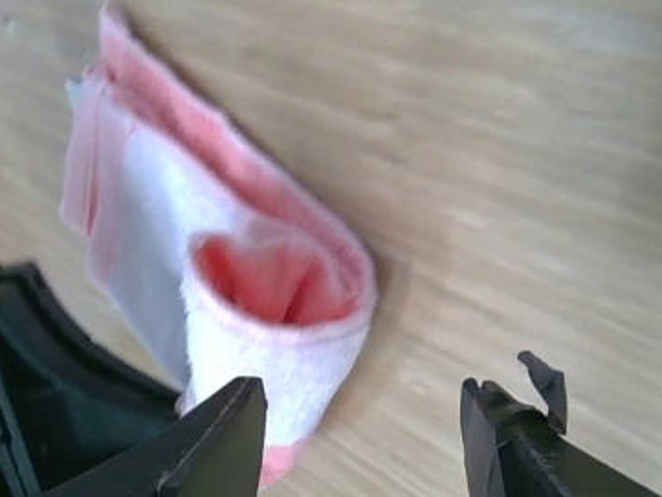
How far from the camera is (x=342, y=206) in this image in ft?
0.785

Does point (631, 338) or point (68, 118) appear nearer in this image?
point (631, 338)

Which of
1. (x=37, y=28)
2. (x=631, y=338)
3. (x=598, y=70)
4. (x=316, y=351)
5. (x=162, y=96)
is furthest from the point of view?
(x=37, y=28)

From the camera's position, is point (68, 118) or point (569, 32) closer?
point (569, 32)

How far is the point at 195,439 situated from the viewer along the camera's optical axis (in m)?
0.106

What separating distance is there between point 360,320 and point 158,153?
122 mm

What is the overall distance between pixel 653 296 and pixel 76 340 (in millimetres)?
212

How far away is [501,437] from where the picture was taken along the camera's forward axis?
10.9cm

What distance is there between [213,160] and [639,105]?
166mm

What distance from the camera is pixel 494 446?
113 mm

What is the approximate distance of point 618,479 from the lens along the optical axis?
0.291 feet

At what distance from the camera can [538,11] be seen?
0.162 m

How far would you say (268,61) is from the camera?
235 mm

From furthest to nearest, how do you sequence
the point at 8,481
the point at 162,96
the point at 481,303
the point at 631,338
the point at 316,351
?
the point at 162,96, the point at 8,481, the point at 316,351, the point at 481,303, the point at 631,338

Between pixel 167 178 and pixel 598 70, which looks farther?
pixel 167 178

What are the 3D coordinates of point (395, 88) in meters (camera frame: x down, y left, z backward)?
(-0.044, -0.018, -0.202)

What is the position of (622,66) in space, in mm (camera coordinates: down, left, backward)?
(-39, -62, -153)

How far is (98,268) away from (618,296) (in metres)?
0.304

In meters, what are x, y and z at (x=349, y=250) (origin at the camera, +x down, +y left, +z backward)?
(0.001, -0.006, -0.239)

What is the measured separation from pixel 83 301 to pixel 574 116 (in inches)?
14.32

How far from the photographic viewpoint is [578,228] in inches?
6.97

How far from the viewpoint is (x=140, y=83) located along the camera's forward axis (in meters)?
0.295

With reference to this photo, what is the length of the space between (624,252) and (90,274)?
0.327m
